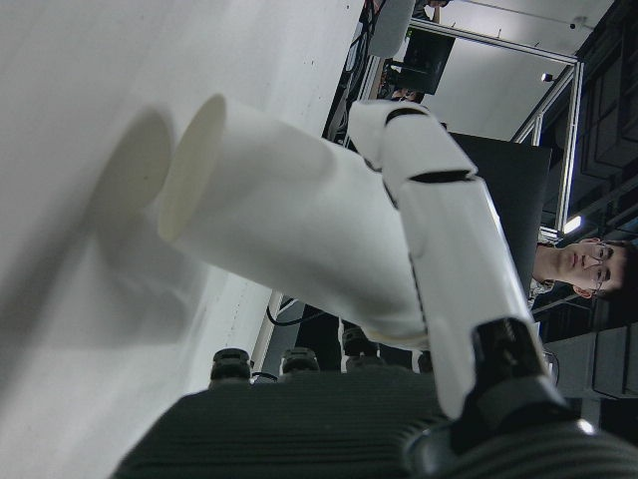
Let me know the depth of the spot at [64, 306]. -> 134 mm
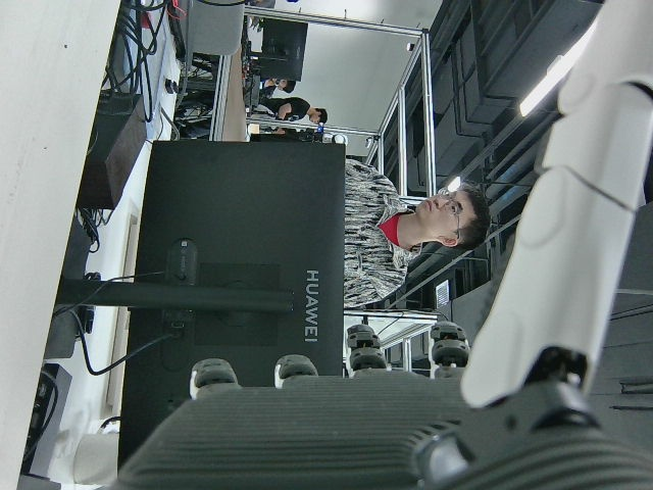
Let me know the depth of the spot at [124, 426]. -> 662 mm
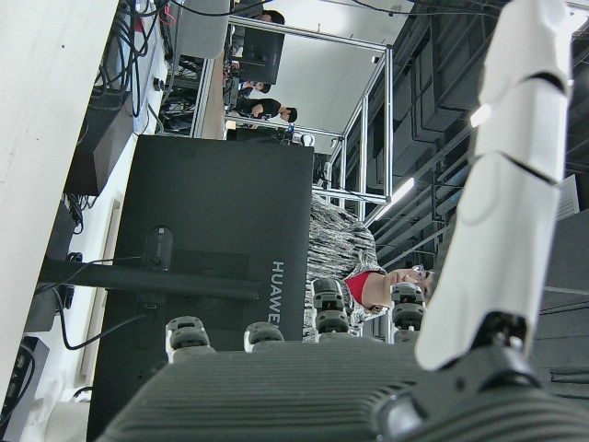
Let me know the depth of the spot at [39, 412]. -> 704 mm
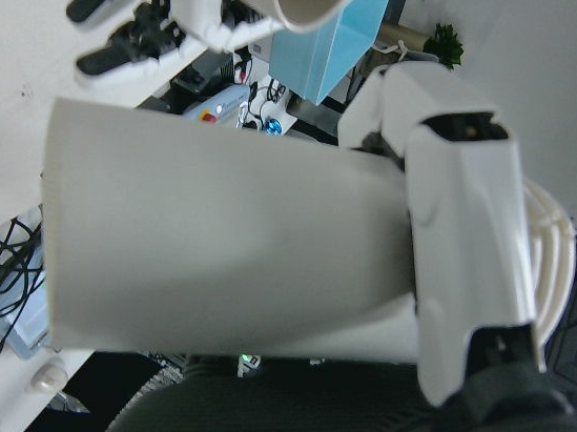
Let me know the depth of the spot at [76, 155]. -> 104 mm
